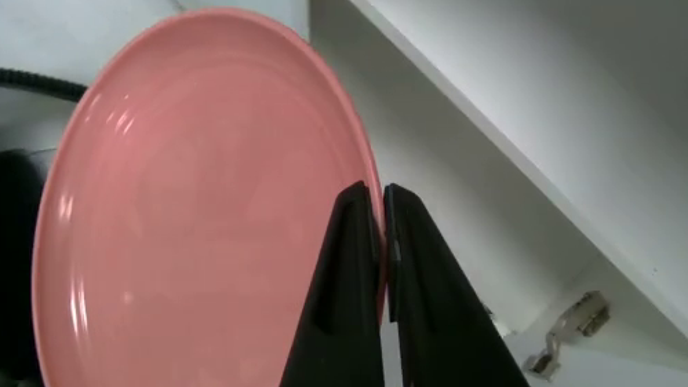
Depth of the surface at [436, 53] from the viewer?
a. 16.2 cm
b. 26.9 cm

b

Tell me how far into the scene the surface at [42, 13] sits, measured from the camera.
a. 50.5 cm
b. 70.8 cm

b

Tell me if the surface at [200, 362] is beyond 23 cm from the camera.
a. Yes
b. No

b

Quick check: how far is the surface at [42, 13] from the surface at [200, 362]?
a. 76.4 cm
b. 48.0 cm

a

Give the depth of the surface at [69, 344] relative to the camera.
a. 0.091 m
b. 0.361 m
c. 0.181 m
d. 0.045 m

c

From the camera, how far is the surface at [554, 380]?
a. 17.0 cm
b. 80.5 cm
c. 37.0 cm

c

